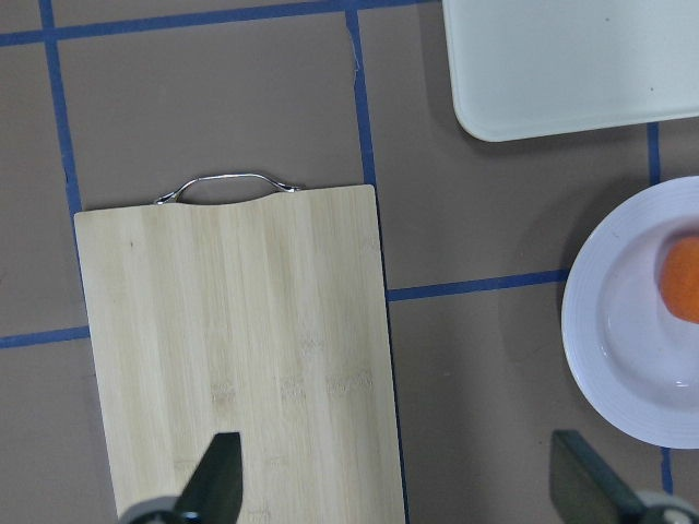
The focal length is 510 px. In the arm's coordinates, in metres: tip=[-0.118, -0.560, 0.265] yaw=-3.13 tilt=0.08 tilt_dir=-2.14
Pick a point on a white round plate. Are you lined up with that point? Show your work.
White round plate: at (631, 354)
Going straight down, the gripper lands at: (356, 316)
Offset right in the image ~ 0.233 m
Offset up in the image ~ -0.037 m
Image right, in the arm's axes = (cos(yaw), sin(yaw)) = (cos(-3.13), sin(-3.13)) = (-1.000, -0.012)
Image up, in the arm's axes = (-sin(yaw), cos(yaw)) = (0.012, -1.000)
Move = offset right * image right + offset up * image up = 0.233 * (-1.000, -0.012) + (-0.037) * (0.012, -1.000) = (-0.233, 0.034) m
Target = tip + move = (-0.118, -0.560) + (-0.233, 0.034) = (-0.351, -0.526) m
Distance to move = sqrt((-0.233)**2 + 0.034**2) = 0.235 m
Lined up (within 0.02 m)? 0.235 >= 0.02, so no
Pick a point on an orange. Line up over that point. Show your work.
Orange: at (680, 266)
Going straight down, the gripper lands at: (356, 316)
Offset right in the image ~ 0.260 m
Offset up in the image ~ 0.038 m
Image right, in the arm's axes = (cos(yaw), sin(yaw)) = (cos(-3.13), sin(-3.13)) = (-1.000, -0.012)
Image up, in the arm's axes = (-sin(yaw), cos(yaw)) = (0.012, -1.000)
Move = offset right * image right + offset up * image up = 0.260 * (-1.000, -0.012) + 0.038 * (0.012, -1.000) = (-0.260, -0.041) m
Target = tip + move = (-0.118, -0.560) + (-0.260, -0.041) = (-0.378, -0.601) m
Distance to move = sqrt((-0.260)**2 + (-0.041)**2) = 0.263 m
Lined up already (within 0.02 m)? 0.263 >= 0.02, so no
